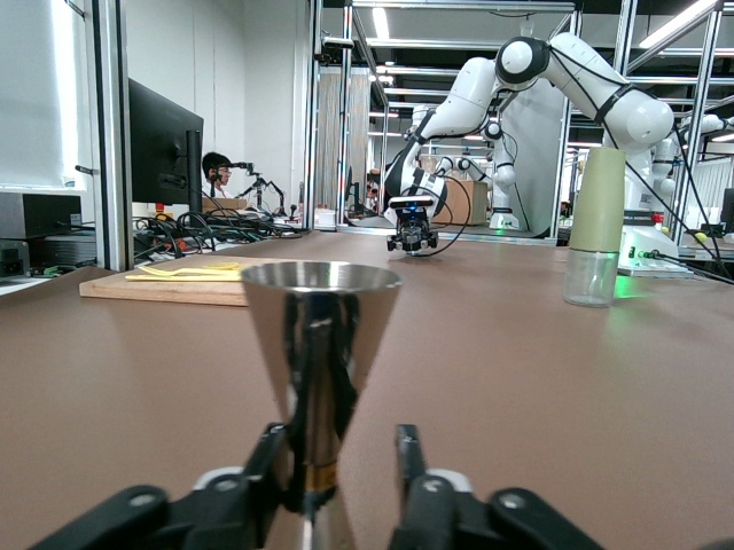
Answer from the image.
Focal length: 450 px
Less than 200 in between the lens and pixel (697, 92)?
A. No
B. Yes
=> B
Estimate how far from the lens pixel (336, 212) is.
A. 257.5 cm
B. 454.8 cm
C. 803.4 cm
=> A
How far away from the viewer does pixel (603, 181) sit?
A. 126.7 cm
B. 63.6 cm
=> B
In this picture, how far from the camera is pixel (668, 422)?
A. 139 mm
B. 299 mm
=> B
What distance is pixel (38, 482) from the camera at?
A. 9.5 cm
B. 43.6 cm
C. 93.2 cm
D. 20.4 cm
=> D
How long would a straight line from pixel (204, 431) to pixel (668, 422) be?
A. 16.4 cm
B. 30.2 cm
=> B
